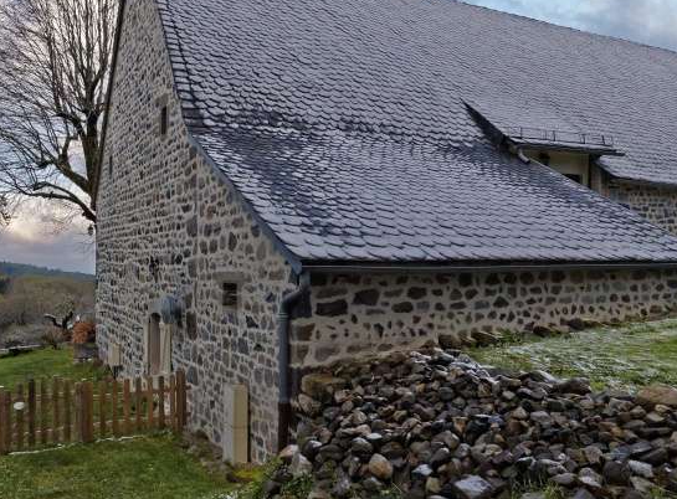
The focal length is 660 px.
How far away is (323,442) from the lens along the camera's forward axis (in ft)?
20.8

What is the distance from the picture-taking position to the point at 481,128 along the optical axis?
12.4 meters

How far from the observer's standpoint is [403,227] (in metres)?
7.94

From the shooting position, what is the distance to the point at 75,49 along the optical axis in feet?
67.8

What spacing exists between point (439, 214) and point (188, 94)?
13.3 ft

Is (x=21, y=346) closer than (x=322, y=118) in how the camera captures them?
No

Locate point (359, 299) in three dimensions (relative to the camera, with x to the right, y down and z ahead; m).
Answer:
(0.24, 0.54, 7.36)

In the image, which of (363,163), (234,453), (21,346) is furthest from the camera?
(21,346)

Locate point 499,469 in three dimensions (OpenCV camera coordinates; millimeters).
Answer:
(1175, 1585, 4928)

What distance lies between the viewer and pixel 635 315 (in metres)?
9.92

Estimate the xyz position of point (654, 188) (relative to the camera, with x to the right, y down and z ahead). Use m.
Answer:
(7.14, -1.41, 14.75)

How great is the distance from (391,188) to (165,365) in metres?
4.84

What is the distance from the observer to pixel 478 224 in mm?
8715

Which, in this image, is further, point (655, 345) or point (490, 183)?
point (490, 183)

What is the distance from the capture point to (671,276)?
1045cm

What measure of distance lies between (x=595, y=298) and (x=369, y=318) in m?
3.88

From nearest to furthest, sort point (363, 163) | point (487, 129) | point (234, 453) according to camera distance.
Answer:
point (234, 453), point (363, 163), point (487, 129)

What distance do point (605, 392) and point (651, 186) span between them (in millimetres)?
10537

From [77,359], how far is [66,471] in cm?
1024

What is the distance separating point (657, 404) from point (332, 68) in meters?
8.52

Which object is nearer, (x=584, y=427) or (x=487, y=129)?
(x=584, y=427)

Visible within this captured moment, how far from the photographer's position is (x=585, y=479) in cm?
455

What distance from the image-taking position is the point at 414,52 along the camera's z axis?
14.0m
